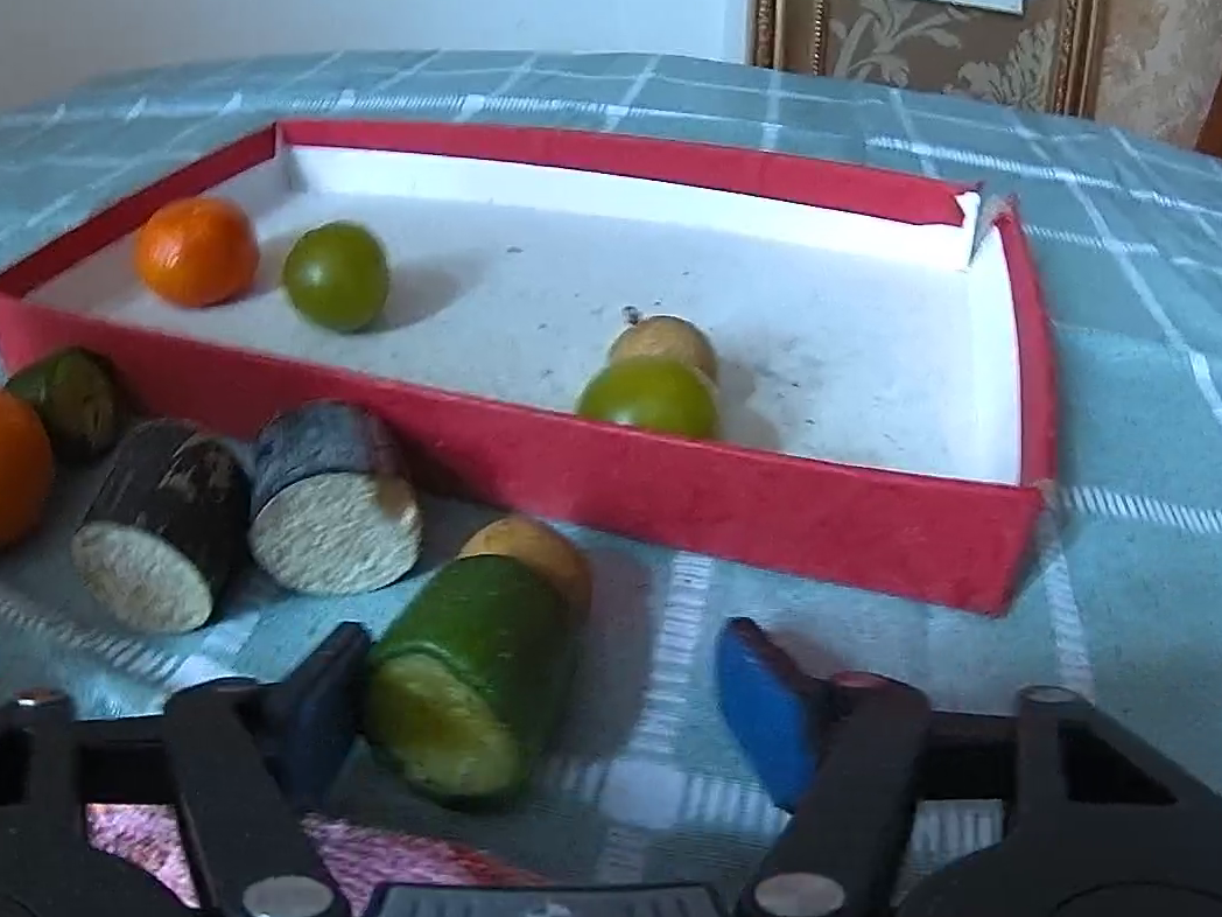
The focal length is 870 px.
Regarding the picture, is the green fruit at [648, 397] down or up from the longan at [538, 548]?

up

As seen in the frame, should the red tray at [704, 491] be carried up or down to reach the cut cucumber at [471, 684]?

down

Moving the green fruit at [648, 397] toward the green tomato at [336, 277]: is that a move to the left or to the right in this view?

left

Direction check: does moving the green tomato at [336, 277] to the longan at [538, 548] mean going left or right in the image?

right

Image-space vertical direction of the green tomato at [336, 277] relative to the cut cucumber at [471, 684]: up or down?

up

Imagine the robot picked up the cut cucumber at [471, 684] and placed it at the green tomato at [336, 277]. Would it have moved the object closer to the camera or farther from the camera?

farther

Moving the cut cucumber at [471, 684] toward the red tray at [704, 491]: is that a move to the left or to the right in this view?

right

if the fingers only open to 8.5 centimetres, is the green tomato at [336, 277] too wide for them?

no

